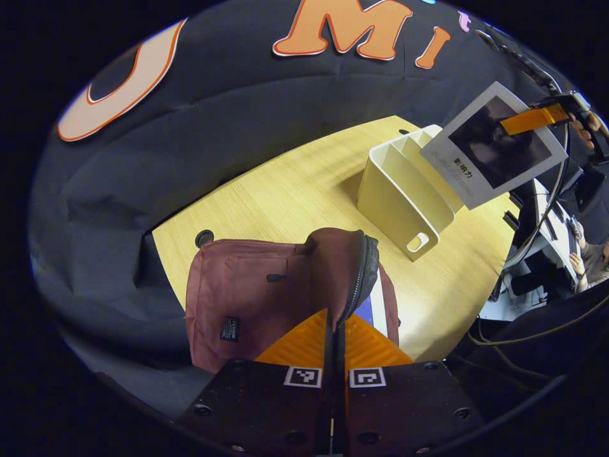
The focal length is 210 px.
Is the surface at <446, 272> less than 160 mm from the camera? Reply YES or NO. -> NO
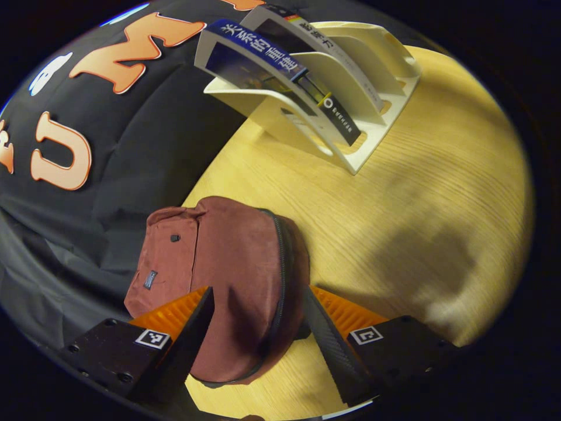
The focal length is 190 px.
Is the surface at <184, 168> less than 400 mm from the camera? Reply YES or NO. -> NO
